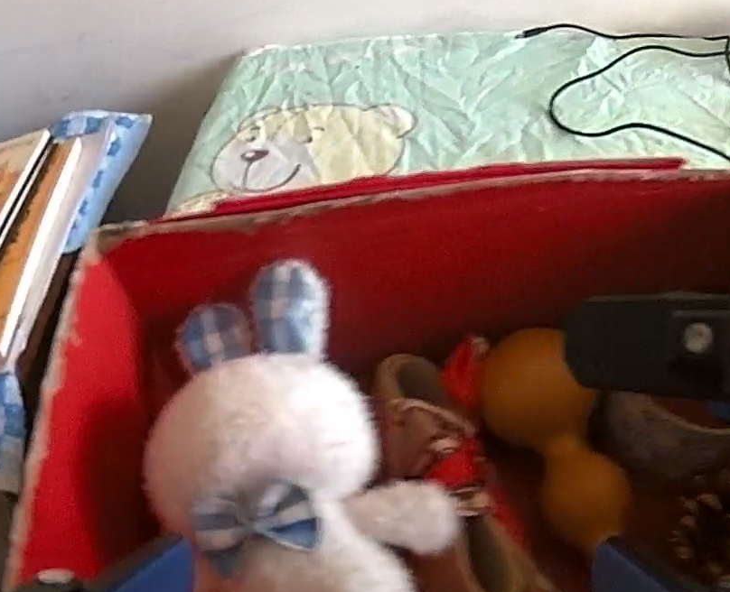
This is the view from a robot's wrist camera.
The estimated depth of the spot at column 280, row 568 from the camera is 18.7 cm.
From the viewpoint of this photo, the spot at column 678, row 415 is 25.9 cm away.
Looking at the spot at column 382, row 587 and the spot at column 514, row 18, the camera sits closer to the spot at column 382, row 587.
The spot at column 285, row 35 is at a depth of 62.5 cm.
In this image, the depth of the spot at column 67, row 369 is roughly 21.0 cm.
From the spot at column 76, row 164 to the spot at column 514, row 18 it is 42.2 cm.
